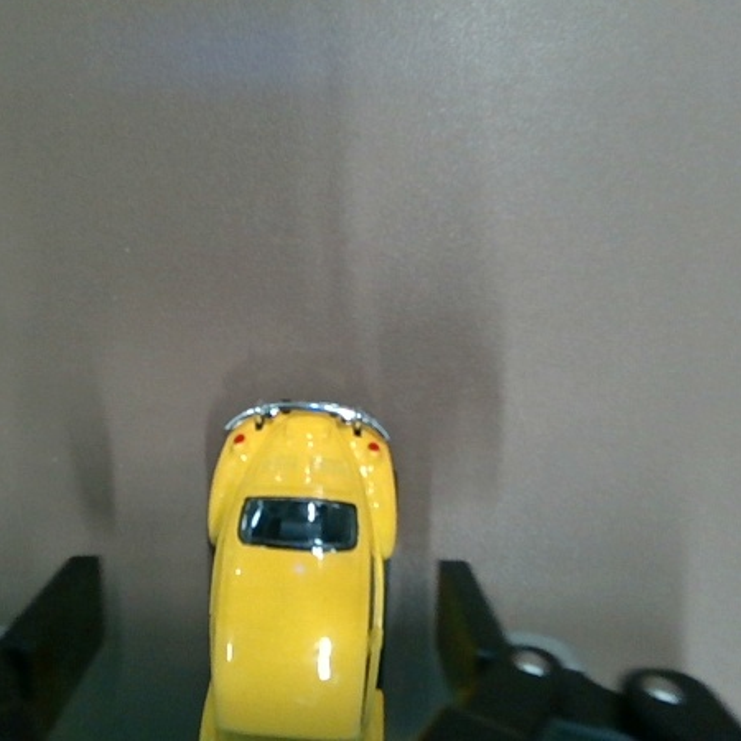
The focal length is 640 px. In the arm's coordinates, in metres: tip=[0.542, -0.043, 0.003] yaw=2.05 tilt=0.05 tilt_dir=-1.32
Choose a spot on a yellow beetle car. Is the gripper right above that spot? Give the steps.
Yellow beetle car: pixel (303, 494)
Where the gripper would land: (274, 580)
Gap right in the image ≈ 0.009 m
Gap up in the image ≈ 0.031 m
Image right, in the arm's axes = (cos(yaw), sin(yaw)) = (cos(2.05), sin(2.05)) = (-0.461, 0.887)
Image up, in the arm's axes = (-sin(yaw), cos(yaw)) = (-0.887, -0.461)
Move = gap right * image right + gap up * image up = 0.009 * (-0.461, 0.887) + 0.031 * (-0.887, -0.461) = (-0.032, -0.006) m
Target = tip + move = (0.542, -0.043) + (-0.032, -0.006) = (0.510, -0.049) m
Length of the move = sqrt((-0.032)^2 + (-0.006)^2) = 0.033 m
Lined up (within 0.02 m)? 0.033 >= 0.02, so no
